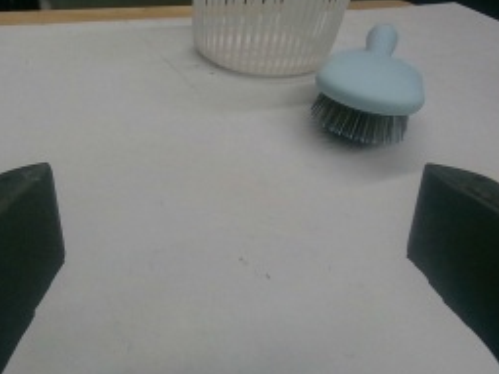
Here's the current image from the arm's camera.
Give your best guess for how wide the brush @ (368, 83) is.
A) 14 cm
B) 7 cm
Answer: B) 7 cm
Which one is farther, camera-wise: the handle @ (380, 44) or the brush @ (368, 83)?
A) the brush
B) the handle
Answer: B) the handle
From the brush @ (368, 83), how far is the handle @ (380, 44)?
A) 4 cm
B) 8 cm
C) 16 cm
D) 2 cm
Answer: B) 8 cm
